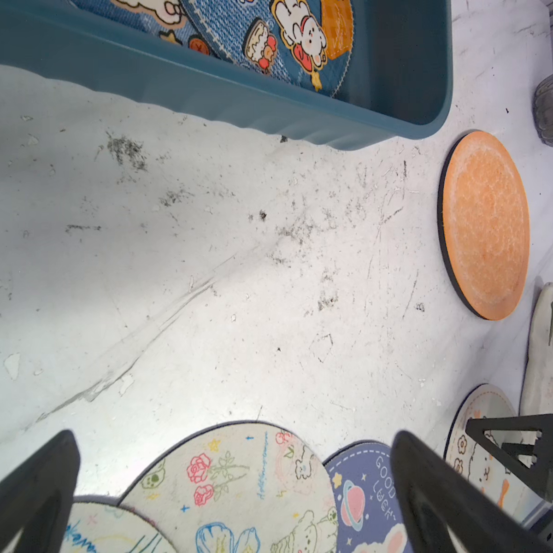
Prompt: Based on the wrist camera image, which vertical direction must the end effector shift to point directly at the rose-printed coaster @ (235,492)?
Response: down

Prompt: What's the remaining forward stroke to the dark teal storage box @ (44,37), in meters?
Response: 0.077 meters

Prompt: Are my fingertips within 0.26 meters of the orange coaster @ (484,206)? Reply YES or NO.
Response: NO

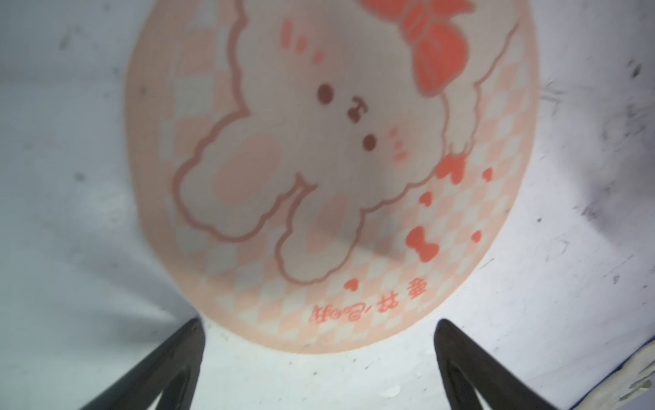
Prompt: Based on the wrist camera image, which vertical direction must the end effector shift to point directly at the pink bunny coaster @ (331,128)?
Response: up

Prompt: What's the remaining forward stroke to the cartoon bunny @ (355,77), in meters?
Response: 0.032 meters

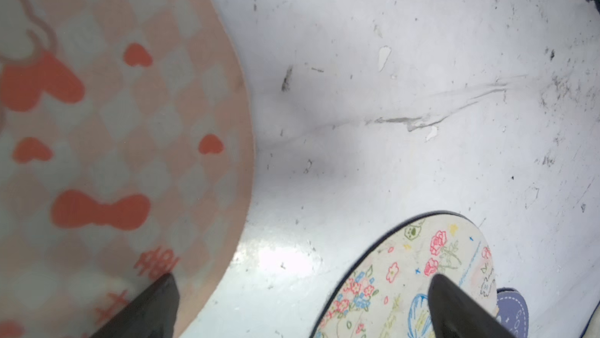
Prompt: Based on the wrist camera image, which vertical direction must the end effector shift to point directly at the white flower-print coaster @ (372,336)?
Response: down

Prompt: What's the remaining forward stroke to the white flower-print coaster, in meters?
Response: 0.026 meters

